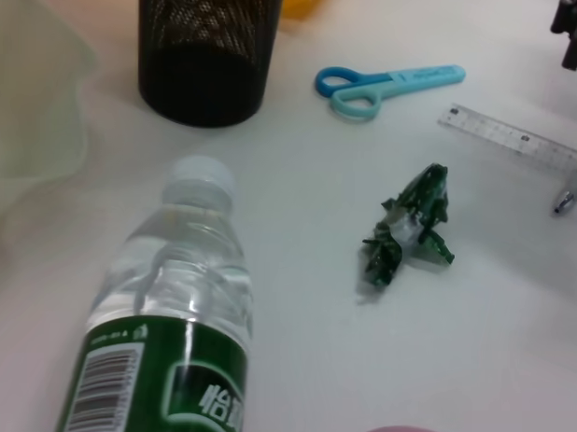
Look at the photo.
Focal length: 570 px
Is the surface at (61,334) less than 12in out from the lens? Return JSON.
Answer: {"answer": true}
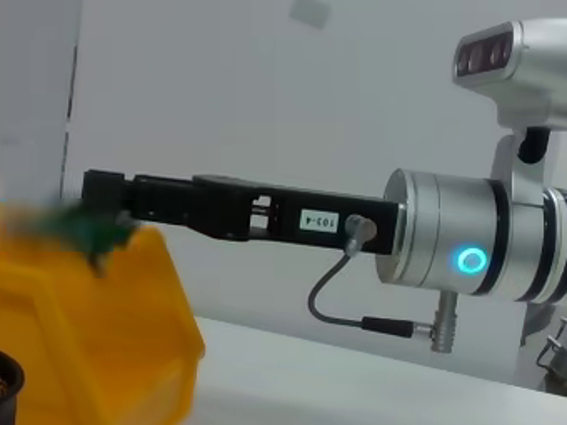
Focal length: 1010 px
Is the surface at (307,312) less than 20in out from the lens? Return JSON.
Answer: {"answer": false}
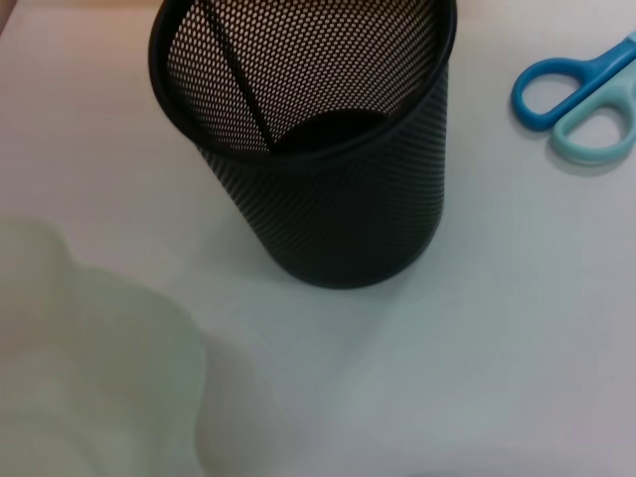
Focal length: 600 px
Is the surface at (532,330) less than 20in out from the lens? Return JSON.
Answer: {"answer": true}
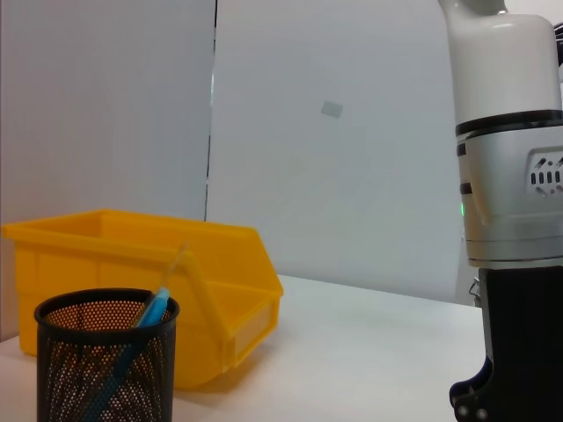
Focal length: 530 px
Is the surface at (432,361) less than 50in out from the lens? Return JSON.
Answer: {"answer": true}
